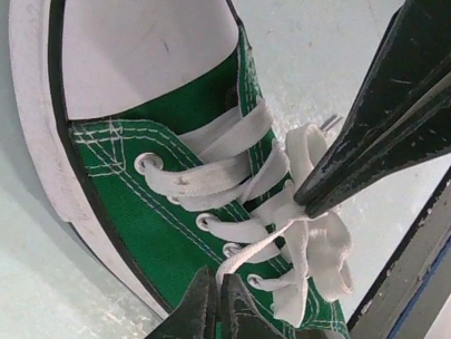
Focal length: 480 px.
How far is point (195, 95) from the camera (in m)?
0.161
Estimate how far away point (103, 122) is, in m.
0.151
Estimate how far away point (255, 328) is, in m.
0.097
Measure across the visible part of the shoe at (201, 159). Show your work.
True size ≈ 10.4 cm
Edge pixels: (50, 198), (318, 129)
Size in pixels = √((318 - 50)² + (198 - 129)²) = 277 px
